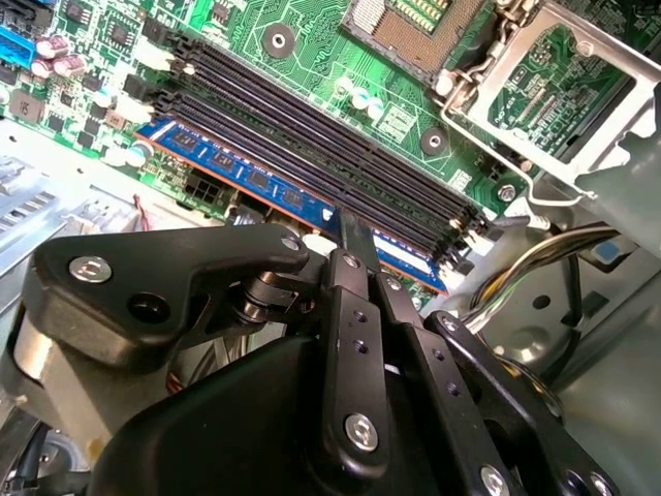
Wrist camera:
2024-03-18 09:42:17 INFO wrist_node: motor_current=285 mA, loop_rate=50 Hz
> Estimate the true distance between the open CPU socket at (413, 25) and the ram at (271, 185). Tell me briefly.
It's about 8.2 cm.
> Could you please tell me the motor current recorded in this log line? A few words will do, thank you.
It was 285 mA.
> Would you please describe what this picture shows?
A black robotic gripper is reaching to a blue memory module beside black slots on a green motherboard inside a metal computer case.
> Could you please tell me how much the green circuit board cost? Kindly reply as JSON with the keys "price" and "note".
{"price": null, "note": "I'm sorry, but the price can't be determined from the photo."}
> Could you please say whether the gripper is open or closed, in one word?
Closed
